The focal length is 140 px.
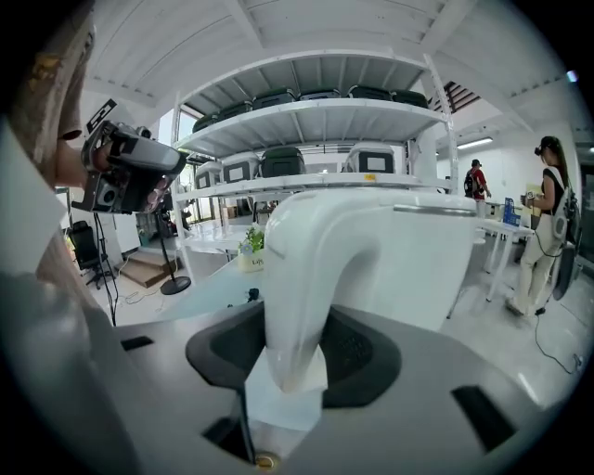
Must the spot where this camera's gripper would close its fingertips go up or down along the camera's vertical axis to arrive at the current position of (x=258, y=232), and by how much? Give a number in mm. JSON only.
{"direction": "up", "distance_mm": 64}

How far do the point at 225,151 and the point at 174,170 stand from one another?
147.6cm

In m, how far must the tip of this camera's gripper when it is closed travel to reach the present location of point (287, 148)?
1.005

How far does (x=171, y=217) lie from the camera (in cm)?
295.9

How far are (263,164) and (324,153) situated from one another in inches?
208.98

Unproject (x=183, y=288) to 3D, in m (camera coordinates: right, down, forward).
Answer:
(-1.328, 0.622, 1.291)

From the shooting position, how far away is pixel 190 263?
1.072m

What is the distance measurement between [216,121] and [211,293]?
3.947ft

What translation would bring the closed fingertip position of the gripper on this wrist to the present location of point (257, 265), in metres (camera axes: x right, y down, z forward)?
(-0.147, 0.062, 0.404)

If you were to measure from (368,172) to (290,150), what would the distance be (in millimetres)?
532

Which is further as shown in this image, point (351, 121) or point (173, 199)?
point (173, 199)

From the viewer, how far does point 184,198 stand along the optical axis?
0.873 meters

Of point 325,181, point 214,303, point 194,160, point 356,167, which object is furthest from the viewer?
point 194,160

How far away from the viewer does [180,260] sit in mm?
1886

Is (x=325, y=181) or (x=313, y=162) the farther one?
(x=313, y=162)

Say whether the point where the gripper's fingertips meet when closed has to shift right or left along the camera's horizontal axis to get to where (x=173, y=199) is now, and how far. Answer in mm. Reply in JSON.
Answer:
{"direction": "left", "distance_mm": 1004}

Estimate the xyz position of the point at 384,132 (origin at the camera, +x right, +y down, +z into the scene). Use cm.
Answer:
(69.0, -82.4, 85.9)

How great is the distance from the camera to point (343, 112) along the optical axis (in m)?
0.644

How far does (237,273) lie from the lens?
499 millimetres

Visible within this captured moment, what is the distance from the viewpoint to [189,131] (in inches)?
126.89

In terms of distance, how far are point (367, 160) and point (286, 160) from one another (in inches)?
20.65

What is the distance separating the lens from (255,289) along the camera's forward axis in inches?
14.25

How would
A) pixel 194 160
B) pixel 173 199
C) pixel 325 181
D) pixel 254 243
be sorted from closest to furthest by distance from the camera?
1. pixel 254 243
2. pixel 325 181
3. pixel 173 199
4. pixel 194 160

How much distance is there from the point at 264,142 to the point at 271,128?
305 mm

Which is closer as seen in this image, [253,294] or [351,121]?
[253,294]

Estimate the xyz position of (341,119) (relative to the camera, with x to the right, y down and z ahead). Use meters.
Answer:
(0.278, -0.755, 0.733)

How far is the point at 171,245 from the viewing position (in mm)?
2160
